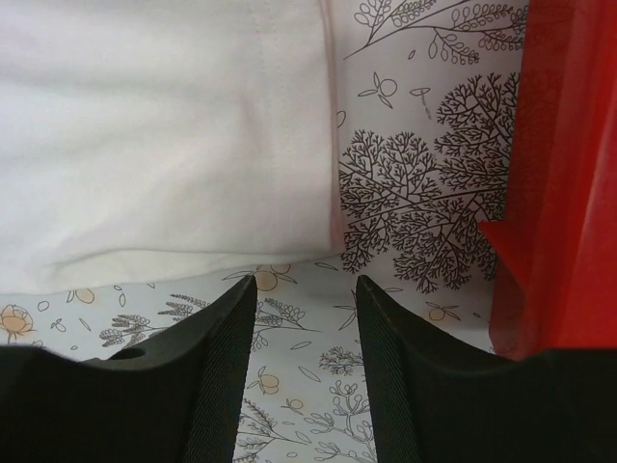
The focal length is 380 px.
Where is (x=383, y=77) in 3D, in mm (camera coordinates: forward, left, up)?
(128, -25, 53)

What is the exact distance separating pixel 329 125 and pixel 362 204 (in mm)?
32

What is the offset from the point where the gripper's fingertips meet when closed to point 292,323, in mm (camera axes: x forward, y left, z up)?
(26, 6, -22)

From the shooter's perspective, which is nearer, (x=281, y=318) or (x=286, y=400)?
(x=281, y=318)

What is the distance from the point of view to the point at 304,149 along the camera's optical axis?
0.14m

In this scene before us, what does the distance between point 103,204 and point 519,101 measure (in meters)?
0.16

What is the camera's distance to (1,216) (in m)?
0.17

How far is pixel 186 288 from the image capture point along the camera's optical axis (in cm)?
17.3

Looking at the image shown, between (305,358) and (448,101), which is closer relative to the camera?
(448,101)

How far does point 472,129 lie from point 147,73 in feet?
0.39

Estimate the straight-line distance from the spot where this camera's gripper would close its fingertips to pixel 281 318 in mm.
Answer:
34

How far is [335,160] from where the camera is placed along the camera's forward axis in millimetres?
141

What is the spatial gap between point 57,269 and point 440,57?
0.606 feet

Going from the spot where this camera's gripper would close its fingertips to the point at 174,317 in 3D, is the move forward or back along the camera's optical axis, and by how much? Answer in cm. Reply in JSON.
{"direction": "forward", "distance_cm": 3.2}

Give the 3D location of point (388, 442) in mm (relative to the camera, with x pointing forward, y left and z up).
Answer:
(87, -18, -48)

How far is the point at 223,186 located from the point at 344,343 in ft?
0.30

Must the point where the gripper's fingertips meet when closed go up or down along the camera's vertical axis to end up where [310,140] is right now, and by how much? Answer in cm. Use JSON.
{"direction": "up", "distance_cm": 5.4}

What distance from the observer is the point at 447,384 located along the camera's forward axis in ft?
0.16

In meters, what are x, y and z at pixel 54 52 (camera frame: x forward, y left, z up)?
(0.134, 0.091, 0.066)

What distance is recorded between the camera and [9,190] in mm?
160

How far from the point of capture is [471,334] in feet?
0.55

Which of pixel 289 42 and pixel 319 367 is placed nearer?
pixel 289 42

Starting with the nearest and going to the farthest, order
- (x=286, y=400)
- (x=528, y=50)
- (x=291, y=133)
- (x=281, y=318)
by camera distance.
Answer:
(x=528, y=50), (x=291, y=133), (x=281, y=318), (x=286, y=400)

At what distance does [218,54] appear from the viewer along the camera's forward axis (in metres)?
0.13

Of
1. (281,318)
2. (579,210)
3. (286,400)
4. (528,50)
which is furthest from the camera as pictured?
(286,400)

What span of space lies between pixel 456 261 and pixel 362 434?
4.45 inches

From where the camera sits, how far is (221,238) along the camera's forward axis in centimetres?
16.0
